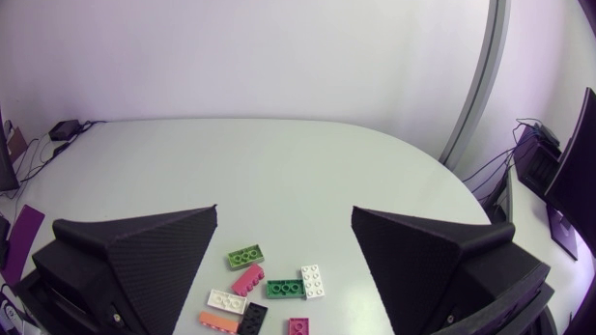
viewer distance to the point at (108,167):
530 mm.
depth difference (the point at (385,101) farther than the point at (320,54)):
116 mm.
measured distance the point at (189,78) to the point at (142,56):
221 mm.
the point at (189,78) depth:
661 mm.
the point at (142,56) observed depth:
573 mm.
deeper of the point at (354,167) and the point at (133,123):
The point at (133,123).
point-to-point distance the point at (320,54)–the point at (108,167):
795 mm.
